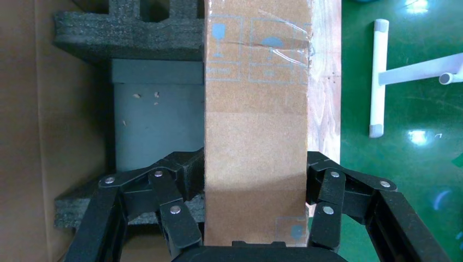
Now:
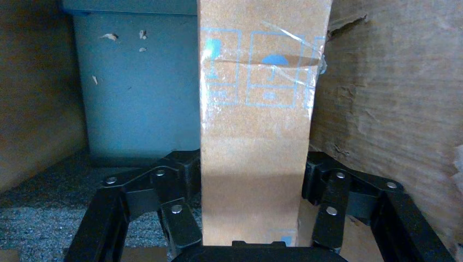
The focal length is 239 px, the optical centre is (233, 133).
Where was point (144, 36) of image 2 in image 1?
[157, 95]
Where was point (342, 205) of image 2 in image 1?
on the gripper
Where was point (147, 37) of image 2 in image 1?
[159, 96]
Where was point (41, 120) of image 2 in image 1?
[88, 149]
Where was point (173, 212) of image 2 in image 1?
on the gripper
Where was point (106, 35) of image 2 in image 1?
[134, 95]
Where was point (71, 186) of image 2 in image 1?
hidden
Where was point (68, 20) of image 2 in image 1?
[108, 86]
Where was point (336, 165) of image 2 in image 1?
on the gripper
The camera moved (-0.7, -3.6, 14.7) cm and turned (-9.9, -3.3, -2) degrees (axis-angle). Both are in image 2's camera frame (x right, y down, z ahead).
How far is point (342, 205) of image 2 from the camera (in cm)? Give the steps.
Same point in image 1: it moves with the camera, so can't triangulate
Depth ≈ 9.1 cm
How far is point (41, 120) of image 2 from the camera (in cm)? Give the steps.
Same point in image 1: (88, 149)
Lens distortion: small
Corrected for the turn = (88, 149) rotated by (9.9, 3.3, 2) degrees = (106, 103)
Disparity in x = 106 - 41 = 65 px
Pixels from centre = 106 - 233 = -127 px
Depth = (focal length * move right - pixels from centre * move ahead) / disparity = (239 * (-0.7) - (-127) * 14.7) / 65 = (-167.3 - (-1866.9)) / 65 = 1699.6 / 65 = 26.1 cm
